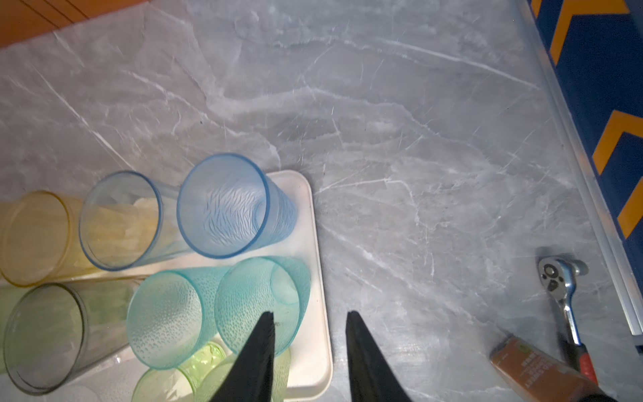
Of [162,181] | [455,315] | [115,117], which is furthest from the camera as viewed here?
[115,117]

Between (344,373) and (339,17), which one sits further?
(339,17)

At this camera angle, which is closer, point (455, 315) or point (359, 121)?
point (455, 315)

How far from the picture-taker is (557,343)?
0.836 feet

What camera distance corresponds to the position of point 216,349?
0.298 m

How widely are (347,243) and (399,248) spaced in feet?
0.220

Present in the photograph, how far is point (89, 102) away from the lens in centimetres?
41.4

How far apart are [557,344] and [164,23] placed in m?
0.733

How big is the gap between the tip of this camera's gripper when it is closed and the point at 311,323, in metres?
0.226

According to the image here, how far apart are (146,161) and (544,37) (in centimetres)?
67.0

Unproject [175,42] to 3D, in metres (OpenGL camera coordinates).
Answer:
(-0.248, 0.257, -0.407)

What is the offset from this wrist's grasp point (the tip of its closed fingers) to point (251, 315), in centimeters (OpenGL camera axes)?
(-5.5, -5.2, -11.0)

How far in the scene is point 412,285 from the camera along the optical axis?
0.286 m

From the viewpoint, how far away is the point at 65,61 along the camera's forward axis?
0.440 m

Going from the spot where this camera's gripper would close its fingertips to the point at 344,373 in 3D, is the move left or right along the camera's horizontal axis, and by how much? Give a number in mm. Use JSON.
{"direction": "right", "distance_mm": 40}

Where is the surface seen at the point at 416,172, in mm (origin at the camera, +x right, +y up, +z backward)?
(140, 28, -308)

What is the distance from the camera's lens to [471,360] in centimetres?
26.4

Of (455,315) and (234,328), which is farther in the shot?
(455,315)

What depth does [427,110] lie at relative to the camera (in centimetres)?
32.0

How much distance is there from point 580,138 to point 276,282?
0.466 m

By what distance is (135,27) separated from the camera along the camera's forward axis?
42.8 centimetres

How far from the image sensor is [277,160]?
1.119 ft

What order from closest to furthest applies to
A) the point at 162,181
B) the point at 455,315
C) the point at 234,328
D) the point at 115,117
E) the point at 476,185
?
the point at 234,328 → the point at 455,315 → the point at 476,185 → the point at 162,181 → the point at 115,117

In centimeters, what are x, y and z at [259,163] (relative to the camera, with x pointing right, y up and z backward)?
(-8.4, 4.4, -34.5)

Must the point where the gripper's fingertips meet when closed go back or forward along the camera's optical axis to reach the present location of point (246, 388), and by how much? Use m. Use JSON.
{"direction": "back", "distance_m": 0.034}

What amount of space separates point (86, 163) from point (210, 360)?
1.236 feet

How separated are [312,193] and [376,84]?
181mm
